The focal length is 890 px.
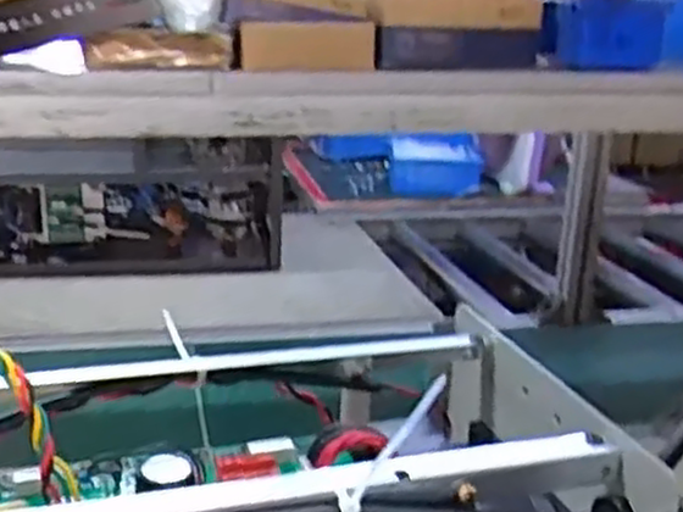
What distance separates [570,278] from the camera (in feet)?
4.447

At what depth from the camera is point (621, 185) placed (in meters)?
2.302

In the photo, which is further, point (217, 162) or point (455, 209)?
point (455, 209)

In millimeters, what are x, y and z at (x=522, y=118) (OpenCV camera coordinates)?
(204, -155, 1017)

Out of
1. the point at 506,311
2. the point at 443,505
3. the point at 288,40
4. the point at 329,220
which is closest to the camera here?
the point at 443,505

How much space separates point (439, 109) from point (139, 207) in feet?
2.762

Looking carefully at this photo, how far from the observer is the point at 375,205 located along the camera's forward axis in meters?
2.099

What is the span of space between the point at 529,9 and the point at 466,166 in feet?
3.850

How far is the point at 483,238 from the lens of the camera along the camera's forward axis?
1899 millimetres

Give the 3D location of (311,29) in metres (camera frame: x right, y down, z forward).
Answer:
(-0.029, -0.221, 0.870)

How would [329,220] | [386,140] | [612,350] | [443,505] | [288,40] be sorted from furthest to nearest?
1. [386,140]
2. [329,220]
3. [612,350]
4. [288,40]
5. [443,505]

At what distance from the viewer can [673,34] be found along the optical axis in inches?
37.67

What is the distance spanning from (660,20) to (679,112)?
0.367ft

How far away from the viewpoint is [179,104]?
0.838 m

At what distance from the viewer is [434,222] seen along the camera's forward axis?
6.694 feet

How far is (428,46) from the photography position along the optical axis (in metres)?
0.904

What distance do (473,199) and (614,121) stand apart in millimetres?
1093

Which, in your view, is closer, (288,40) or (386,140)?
(288,40)

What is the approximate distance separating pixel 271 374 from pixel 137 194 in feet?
3.964

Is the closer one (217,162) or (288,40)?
(288,40)

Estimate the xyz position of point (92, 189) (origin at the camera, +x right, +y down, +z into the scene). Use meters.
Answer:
(-0.442, -0.118, 1.566)

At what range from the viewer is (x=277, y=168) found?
1.536 metres

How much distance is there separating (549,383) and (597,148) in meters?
0.940
